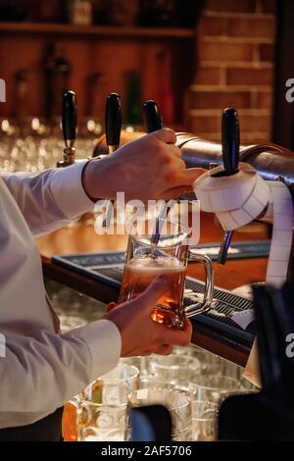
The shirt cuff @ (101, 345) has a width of 7 cm.
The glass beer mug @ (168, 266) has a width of 14 cm.
